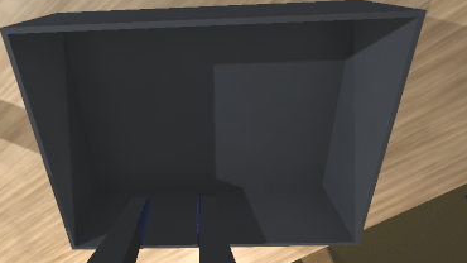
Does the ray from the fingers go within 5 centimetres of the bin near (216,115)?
Yes.
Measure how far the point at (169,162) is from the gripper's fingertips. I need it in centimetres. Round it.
Roughly 21 centimetres.
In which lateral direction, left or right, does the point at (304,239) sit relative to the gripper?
Right.
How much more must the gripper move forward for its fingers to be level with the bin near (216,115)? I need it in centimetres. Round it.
Roughly 19 centimetres.
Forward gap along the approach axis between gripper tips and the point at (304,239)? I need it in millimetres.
Roughly 135 millimetres.
